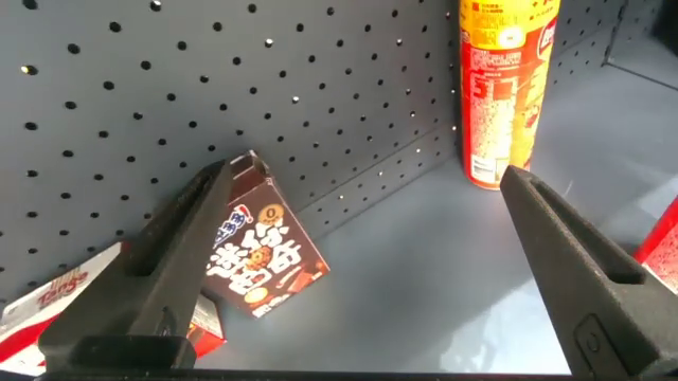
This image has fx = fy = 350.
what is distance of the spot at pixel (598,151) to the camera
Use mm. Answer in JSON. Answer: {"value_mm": 372}
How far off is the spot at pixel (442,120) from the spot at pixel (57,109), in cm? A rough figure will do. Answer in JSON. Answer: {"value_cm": 33}
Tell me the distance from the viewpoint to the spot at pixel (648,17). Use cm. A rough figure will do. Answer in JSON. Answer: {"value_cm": 41}
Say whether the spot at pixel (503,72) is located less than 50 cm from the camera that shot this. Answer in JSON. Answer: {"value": true}
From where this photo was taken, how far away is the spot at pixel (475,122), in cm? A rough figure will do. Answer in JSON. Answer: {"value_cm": 33}
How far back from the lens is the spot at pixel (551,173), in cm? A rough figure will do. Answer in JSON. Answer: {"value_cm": 37}
